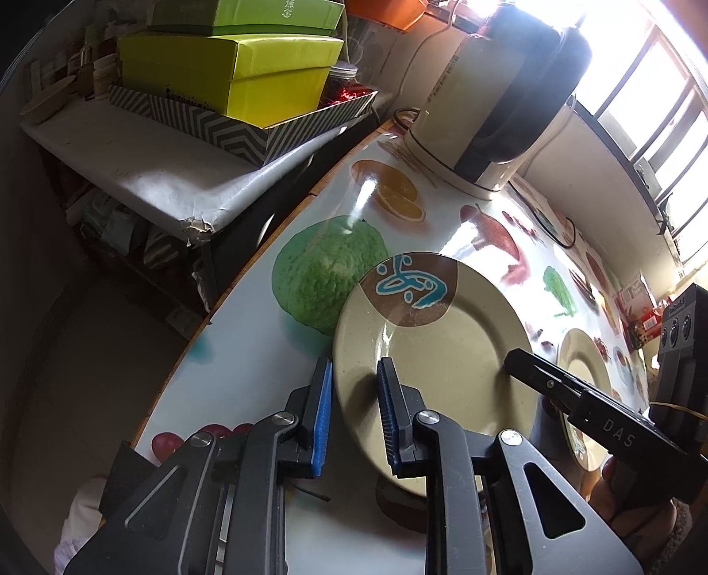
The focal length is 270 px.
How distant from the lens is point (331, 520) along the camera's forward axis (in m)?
0.097

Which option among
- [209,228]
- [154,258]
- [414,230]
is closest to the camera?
[209,228]

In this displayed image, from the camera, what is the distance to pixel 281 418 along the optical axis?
3.01 inches

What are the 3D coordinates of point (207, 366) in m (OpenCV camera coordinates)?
(-0.070, 0.034, 0.115)

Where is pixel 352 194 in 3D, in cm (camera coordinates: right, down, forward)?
(0.0, -8.1, 20.3)

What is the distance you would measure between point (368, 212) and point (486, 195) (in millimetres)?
178

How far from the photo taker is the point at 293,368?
0.130 metres

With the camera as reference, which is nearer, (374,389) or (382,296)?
(374,389)

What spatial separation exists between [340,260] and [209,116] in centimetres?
17.0

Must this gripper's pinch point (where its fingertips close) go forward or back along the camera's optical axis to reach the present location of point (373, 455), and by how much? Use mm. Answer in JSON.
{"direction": "back", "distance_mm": 28}

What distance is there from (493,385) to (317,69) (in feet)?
1.051

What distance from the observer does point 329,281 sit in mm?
159

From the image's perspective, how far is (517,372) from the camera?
0.146 m

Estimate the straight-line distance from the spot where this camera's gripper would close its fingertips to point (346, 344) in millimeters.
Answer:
14

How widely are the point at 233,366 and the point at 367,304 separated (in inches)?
2.92

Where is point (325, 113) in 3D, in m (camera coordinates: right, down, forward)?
(-0.025, -0.176, 0.216)

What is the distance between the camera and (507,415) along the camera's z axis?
0.138 metres

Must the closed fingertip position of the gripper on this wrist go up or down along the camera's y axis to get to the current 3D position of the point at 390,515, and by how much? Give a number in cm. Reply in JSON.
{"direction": "down", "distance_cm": 7.7}

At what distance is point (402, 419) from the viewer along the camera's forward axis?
7.6 centimetres

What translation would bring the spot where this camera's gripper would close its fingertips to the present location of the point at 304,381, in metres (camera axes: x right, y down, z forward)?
(-0.023, 0.007, -0.002)

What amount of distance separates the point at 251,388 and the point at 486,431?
13.3cm

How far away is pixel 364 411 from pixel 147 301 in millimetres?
780

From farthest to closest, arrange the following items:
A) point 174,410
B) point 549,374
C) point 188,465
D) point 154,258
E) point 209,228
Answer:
point 154,258 → point 209,228 → point 549,374 → point 174,410 → point 188,465

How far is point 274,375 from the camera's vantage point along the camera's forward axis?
0.125 metres

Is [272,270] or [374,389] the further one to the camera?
[272,270]

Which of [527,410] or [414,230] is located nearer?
[527,410]

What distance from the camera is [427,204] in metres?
0.234
